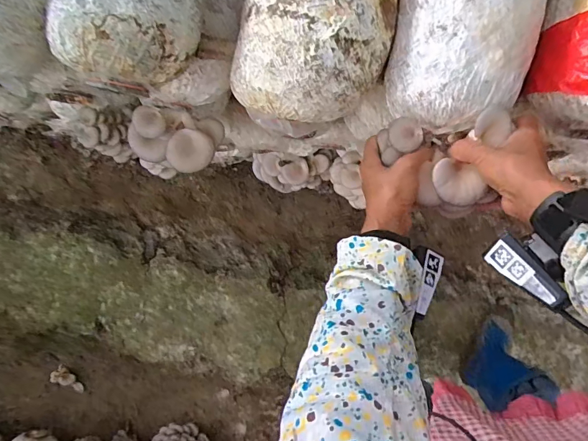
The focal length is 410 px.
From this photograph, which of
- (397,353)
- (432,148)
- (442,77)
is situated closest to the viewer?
(397,353)

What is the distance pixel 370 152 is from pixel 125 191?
1037 millimetres

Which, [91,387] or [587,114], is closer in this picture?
[587,114]

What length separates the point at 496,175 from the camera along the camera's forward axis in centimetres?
36.3

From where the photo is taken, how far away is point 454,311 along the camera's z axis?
1113 millimetres

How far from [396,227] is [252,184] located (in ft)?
3.076

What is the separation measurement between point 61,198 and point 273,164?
760 mm

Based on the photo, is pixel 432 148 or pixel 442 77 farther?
pixel 432 148

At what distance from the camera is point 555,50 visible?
16.35 inches

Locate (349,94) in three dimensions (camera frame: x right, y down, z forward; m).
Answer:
(0.055, -0.126, 0.411)

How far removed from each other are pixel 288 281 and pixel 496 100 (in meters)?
0.826

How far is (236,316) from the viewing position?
1.146 metres

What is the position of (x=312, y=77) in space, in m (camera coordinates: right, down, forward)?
(0.017, -0.135, 0.392)

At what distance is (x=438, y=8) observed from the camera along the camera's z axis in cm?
38.7

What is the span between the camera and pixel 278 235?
1253 millimetres

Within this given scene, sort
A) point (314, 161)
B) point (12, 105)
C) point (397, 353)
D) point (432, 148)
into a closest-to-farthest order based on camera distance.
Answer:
point (397, 353) → point (432, 148) → point (12, 105) → point (314, 161)

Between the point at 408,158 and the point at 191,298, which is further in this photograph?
the point at 191,298

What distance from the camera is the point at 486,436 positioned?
52.6 centimetres

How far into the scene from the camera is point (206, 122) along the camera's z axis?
604 millimetres

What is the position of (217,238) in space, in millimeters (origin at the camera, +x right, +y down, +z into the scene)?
(-231, 55, 1243)

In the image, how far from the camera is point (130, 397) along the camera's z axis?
1362mm

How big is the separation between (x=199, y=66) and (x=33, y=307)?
1021mm

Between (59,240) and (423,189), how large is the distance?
1080mm
